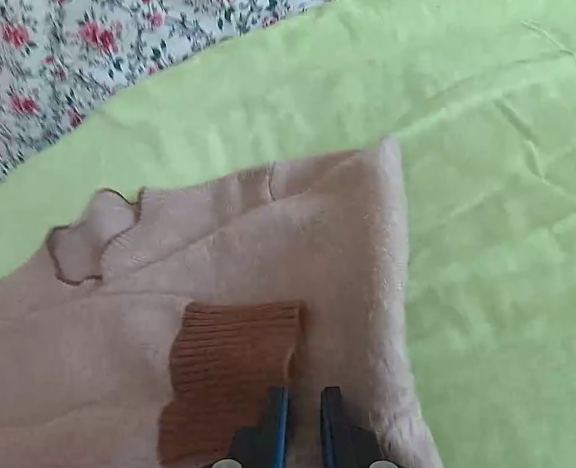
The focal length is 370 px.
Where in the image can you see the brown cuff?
[233,364]

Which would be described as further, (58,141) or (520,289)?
(58,141)

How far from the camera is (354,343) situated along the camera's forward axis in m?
0.120

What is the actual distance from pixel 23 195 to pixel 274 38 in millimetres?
371

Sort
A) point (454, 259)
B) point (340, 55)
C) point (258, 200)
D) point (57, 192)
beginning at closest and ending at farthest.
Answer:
point (454, 259), point (258, 200), point (340, 55), point (57, 192)

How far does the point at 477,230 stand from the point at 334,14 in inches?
10.18

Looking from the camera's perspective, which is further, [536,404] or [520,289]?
[520,289]

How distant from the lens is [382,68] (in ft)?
0.862

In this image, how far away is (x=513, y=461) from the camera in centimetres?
9.1

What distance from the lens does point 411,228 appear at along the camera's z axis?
17.9cm

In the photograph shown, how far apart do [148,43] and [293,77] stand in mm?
200

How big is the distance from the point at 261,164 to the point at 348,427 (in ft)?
0.693

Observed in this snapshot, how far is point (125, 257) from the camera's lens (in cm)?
24.0

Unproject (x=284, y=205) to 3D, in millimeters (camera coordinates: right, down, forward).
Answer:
(-2, -16, 208)

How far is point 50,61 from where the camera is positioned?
14.24 inches

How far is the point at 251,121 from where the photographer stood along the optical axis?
296 millimetres

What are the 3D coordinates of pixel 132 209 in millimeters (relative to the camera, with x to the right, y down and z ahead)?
(-125, -24, 286)

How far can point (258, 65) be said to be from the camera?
0.324 m
